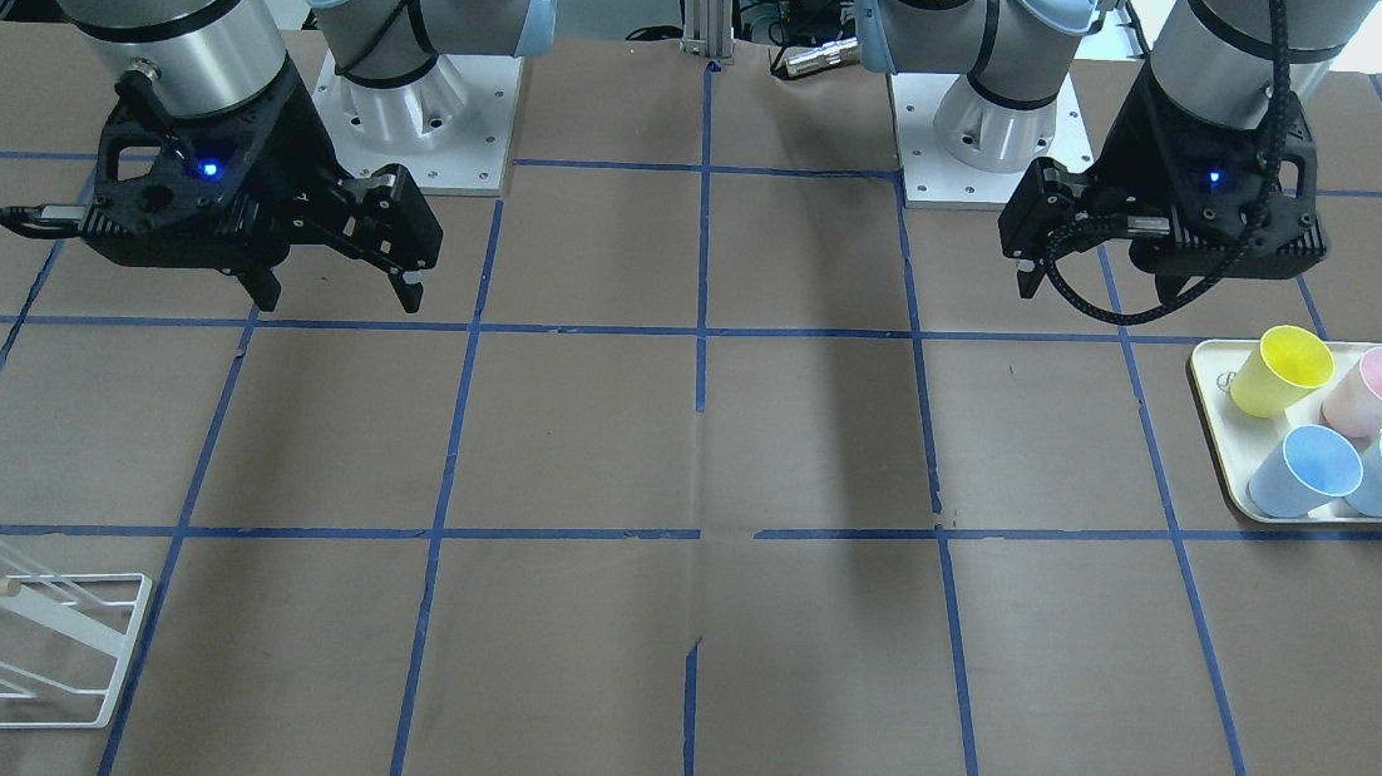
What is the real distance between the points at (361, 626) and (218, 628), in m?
0.12
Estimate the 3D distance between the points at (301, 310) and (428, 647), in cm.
41.8
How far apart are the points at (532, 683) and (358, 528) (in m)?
0.23
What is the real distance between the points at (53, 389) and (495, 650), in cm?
55.5
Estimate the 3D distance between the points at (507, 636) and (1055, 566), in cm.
52.5
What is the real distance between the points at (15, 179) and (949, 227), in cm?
111.4
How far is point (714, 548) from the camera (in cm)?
84.2
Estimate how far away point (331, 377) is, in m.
0.92
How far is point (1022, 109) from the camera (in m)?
1.03
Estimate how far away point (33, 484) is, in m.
0.84
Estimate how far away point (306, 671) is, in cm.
77.2
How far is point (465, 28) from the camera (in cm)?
92.7
